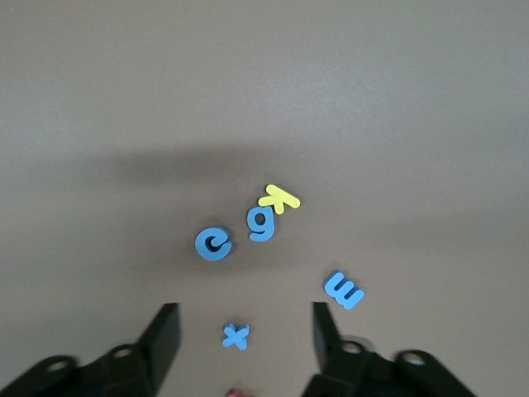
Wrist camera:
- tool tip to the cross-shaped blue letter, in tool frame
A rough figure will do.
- The move that takes the tool tip to the cross-shaped blue letter, in its own frame, is 2 cm left, 9 cm down and 14 cm forward.
